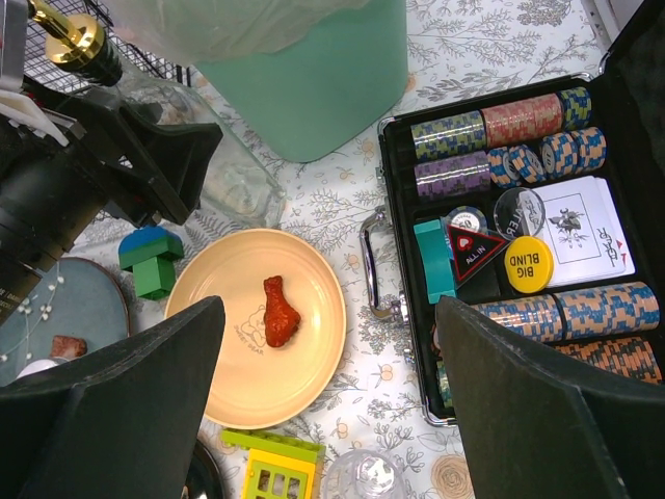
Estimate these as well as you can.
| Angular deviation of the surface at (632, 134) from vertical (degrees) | 83 |
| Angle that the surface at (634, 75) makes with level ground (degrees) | 80 |
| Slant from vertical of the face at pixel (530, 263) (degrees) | 35 |
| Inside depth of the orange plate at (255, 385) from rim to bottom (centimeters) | 2.2 |
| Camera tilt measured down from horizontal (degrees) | 69 |
